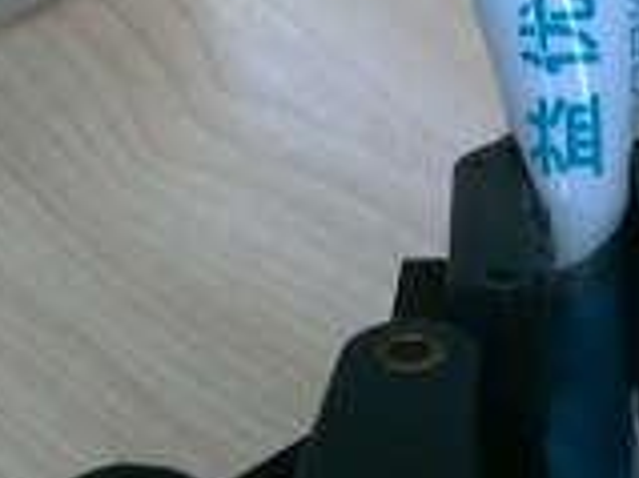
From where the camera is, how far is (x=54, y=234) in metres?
0.255

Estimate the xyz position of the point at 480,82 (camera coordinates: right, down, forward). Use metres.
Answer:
(0.045, -0.043, 0.237)

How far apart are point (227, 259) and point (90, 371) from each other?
0.044m

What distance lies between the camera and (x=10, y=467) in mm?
245

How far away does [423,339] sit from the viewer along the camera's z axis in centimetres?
7.2

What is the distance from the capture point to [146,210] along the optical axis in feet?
0.822

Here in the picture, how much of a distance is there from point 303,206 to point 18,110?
0.087m

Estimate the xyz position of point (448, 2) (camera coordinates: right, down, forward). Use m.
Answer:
(0.036, -0.068, 0.244)

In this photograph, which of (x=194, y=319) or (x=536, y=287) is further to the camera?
(x=194, y=319)

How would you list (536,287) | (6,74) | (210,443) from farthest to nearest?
1. (6,74)
2. (210,443)
3. (536,287)

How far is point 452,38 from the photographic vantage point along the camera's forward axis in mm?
241

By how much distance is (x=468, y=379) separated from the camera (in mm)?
67

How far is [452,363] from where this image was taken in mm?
69

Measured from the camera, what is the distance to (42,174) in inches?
10.20

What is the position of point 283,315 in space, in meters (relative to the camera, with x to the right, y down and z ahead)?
(-0.008, 0.019, 0.237)

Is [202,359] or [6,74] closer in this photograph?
[202,359]

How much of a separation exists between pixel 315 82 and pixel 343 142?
2.0 cm

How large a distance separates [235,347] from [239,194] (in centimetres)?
4.1

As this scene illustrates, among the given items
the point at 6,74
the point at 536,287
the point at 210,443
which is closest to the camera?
the point at 536,287

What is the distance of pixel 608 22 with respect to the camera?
8.2cm

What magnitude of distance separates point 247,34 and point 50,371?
104mm

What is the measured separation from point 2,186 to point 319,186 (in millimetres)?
88

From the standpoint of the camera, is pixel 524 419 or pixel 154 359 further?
pixel 154 359
